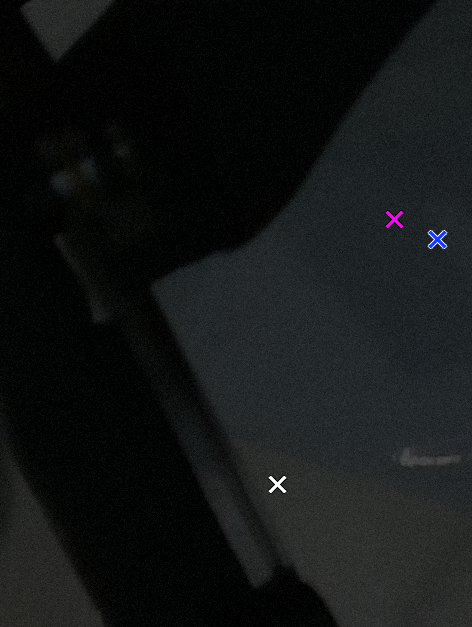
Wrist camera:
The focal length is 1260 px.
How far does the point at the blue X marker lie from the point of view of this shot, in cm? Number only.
28.0
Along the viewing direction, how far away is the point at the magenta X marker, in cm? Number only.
28.4
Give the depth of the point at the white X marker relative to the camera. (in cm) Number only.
31.3
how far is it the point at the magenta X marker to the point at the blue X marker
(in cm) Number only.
1.1
